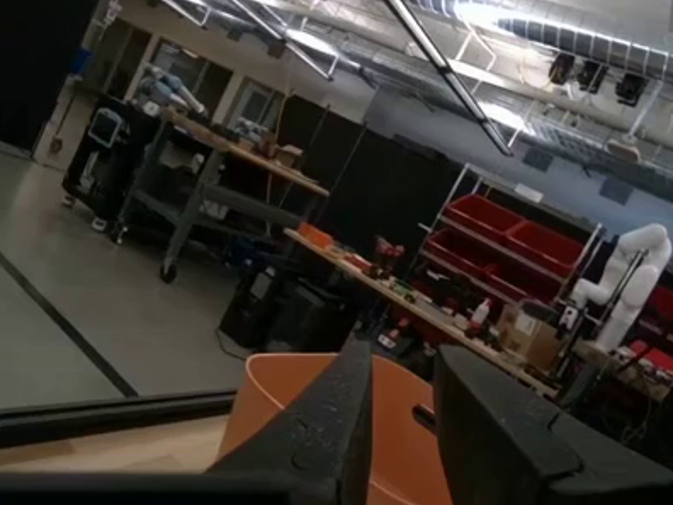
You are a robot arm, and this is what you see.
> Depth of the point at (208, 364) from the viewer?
The point at (208, 364) has a depth from the camera of 278.8cm.
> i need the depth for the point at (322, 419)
From where the picture was taken, the point at (322, 419) is about 7.1cm away.
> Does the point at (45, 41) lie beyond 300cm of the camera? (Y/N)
Y.
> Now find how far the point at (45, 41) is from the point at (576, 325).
The vector from the point at (576, 325) to the point at (45, 41) has a length of 453.2cm.
